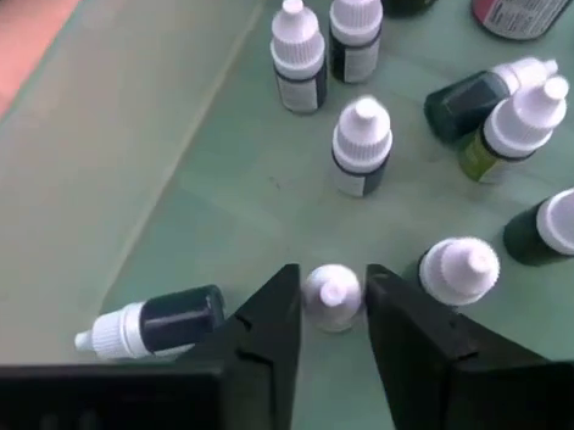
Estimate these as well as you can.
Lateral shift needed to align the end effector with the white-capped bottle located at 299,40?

About 1.1 centimeters to the left, I think.

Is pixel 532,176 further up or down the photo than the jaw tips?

In the photo, pixel 532,176 appears further up.

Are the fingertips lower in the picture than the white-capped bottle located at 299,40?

Yes.

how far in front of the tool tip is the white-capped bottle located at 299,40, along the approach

3.4 centimeters more.

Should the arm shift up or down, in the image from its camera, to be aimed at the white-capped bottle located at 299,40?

Move up in the image.

